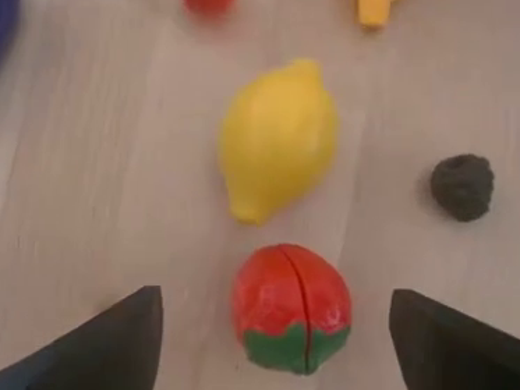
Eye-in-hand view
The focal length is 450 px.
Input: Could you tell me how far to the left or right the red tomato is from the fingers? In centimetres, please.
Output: right 0.9 cm
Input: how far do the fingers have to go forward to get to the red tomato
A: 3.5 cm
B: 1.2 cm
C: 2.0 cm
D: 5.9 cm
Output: A
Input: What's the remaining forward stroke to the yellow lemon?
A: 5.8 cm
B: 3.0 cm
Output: A
